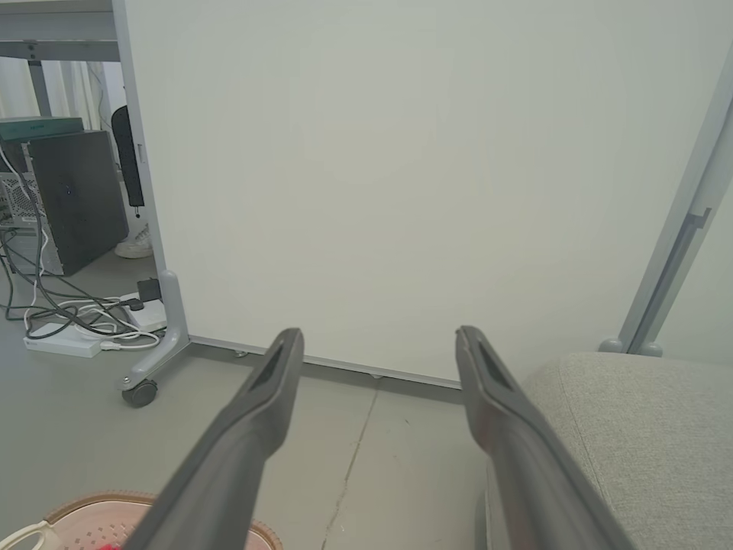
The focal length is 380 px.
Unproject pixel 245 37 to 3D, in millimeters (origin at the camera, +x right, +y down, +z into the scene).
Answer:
(-200, -392, 649)

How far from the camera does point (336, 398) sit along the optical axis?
2.829 feet

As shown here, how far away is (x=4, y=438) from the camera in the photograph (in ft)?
2.258

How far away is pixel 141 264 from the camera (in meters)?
1.577

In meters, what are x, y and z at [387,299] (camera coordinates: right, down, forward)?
(0.043, 0.051, 0.779)

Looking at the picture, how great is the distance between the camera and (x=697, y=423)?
31.8 centimetres

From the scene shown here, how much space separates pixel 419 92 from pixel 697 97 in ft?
1.360

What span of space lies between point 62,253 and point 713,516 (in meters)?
1.778

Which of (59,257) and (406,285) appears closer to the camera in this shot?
(406,285)

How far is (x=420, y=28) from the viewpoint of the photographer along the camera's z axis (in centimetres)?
59.5

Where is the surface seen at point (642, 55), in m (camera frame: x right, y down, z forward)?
(0.401, -0.320, 0.549)

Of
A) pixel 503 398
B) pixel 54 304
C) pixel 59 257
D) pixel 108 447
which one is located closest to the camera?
pixel 503 398

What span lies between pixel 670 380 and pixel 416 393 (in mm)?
580

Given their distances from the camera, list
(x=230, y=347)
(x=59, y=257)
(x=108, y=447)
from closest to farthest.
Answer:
(x=108, y=447) → (x=230, y=347) → (x=59, y=257)

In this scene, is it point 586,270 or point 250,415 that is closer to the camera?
point 250,415

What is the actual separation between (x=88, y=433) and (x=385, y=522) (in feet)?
1.971

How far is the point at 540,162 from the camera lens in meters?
0.630

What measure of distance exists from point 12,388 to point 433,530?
951mm

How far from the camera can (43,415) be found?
0.753 meters

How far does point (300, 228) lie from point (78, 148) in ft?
4.120

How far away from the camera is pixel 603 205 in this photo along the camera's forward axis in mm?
633

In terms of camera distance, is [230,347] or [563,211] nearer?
[563,211]

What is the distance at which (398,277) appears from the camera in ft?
2.484
